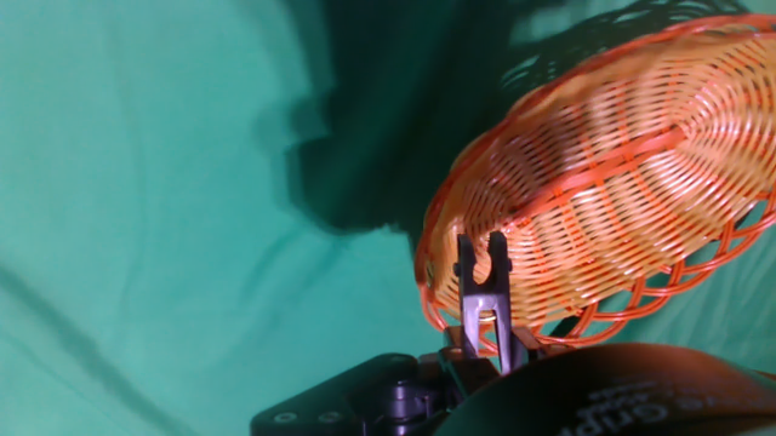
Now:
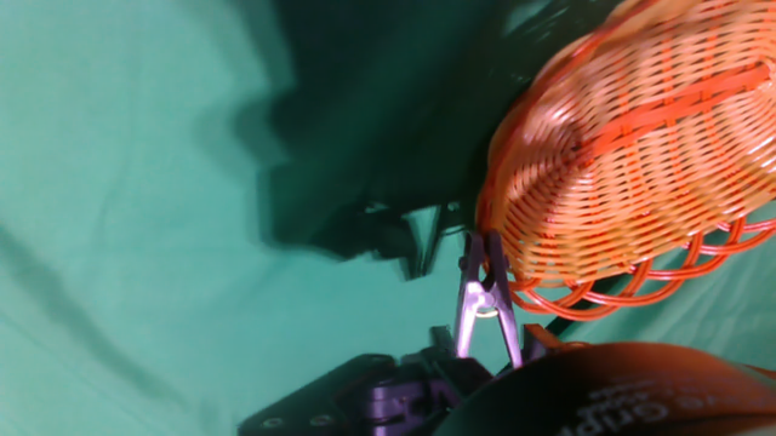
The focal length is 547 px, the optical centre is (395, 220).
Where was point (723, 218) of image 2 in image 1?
[664, 262]
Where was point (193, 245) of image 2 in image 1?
[195, 310]
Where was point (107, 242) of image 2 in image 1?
[127, 312]
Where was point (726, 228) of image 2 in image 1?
[668, 271]
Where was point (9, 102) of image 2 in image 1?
[47, 214]
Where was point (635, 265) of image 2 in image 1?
[583, 309]
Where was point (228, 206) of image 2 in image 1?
[220, 278]
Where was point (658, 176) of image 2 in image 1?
[598, 228]
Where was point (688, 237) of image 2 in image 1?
[631, 281]
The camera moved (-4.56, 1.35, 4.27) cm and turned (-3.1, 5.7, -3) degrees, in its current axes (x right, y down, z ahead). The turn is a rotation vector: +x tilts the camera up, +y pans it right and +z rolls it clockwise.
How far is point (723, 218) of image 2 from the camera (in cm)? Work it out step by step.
Match in image 1: (664, 262)
Lens distortion: small
Corrected for the turn = (664, 262) rotated by (3.1, -5.7, 3) degrees = (597, 243)
Disparity in x = 597 - 723 = -126 px
Pixels from centre = 597 - 395 = 202 px
Depth = (focal length * move right - pixels from centre * move ahead) / disparity = (547 * (-4.56) - 202 * 4.27) / (-126) = (-2494.32 - 862.54) / (-126) = -3356.86 / (-126) = 26.6 cm
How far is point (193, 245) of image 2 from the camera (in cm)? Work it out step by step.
Match in image 1: (195, 310)
Lens distortion: small
Corrected for the turn = (195, 310) rotated by (3.1, -5.7, 3) degrees = (129, 271)
Disparity in x = 129 - 193 = -64 px
Pixels from centre = 129 - 395 = -266 px
Depth = (focal length * move right - pixels from centre * move ahead) / disparity = (547 * (-4.56) - (-266) * 4.27) / (-64) = (-2494.32 - (-1135.82)) / (-64) = -1358.5 / (-64) = 21.2 cm
